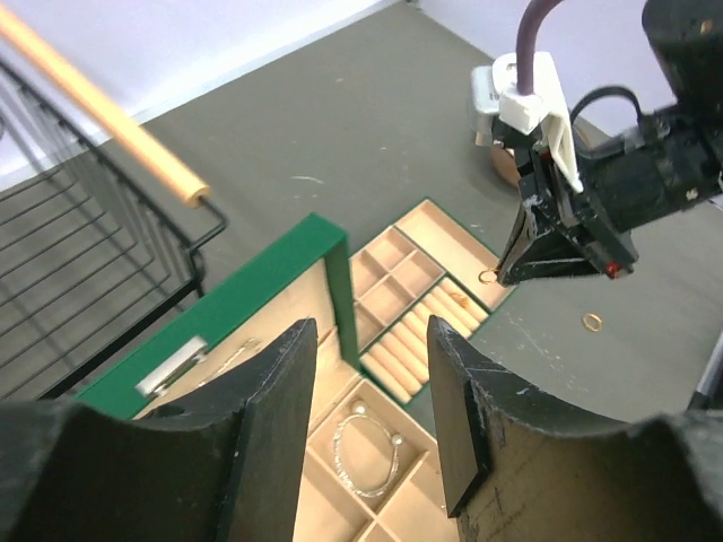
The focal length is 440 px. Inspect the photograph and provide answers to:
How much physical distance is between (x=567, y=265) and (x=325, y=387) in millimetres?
213

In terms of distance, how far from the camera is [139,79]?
54.5cm

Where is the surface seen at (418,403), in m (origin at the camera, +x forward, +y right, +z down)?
(0.436, 0.051, 0.131)

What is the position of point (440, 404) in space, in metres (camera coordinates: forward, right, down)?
(0.118, 0.020, 0.036)

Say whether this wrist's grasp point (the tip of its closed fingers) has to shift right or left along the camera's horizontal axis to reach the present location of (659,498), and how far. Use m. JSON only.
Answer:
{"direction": "right", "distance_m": 0.022}

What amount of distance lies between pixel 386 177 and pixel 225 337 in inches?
16.04

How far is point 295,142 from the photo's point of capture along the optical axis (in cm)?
58.4

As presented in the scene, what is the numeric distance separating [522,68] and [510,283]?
0.672 feet

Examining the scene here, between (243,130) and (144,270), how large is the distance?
23.5 centimetres

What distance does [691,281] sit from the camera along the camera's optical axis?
1.895 feet

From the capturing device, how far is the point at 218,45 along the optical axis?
0.602 m

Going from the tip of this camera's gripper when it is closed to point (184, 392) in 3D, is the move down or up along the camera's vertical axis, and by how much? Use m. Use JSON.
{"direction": "down", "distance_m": 0.046}

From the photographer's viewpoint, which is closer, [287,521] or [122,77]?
[287,521]

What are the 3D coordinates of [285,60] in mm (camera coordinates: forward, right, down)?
(666, -124, -321)

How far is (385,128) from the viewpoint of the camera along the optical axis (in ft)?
2.057

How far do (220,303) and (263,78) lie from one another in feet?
1.689

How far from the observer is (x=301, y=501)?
373mm

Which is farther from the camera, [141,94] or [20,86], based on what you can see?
[141,94]

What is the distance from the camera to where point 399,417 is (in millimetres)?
376

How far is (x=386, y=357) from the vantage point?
0.435 m

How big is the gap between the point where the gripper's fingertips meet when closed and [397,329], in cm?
30.7

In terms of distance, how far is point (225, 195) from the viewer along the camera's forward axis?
1.715ft

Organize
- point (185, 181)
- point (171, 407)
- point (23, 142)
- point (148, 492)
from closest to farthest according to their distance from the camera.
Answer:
1. point (148, 492)
2. point (171, 407)
3. point (185, 181)
4. point (23, 142)

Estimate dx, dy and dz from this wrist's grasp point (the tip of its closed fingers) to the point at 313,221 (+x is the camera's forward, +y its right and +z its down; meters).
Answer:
(0.111, -0.033, -0.049)

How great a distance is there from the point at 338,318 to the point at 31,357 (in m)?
0.291

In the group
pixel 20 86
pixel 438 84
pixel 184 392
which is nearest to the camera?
pixel 184 392
